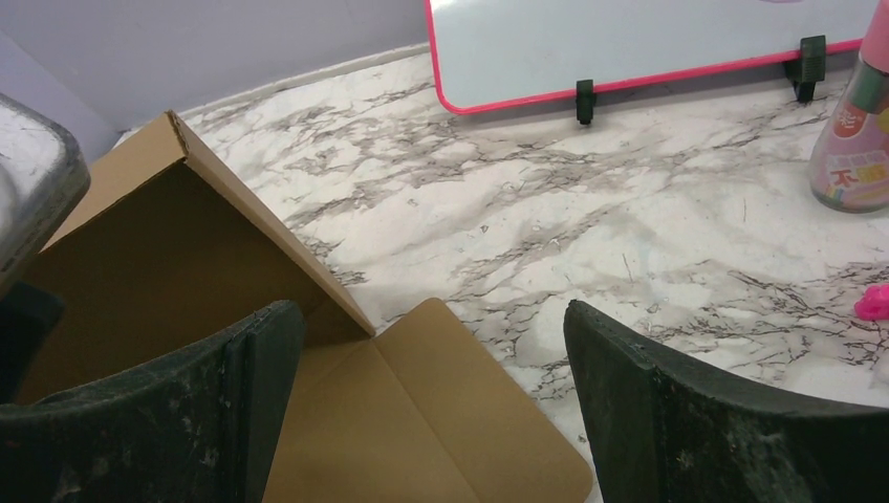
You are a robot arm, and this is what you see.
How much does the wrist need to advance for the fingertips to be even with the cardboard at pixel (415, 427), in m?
0.018
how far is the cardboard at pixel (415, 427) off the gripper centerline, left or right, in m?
left by 0.014
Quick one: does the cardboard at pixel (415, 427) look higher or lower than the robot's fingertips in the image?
lower
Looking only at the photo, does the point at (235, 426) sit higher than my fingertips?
no
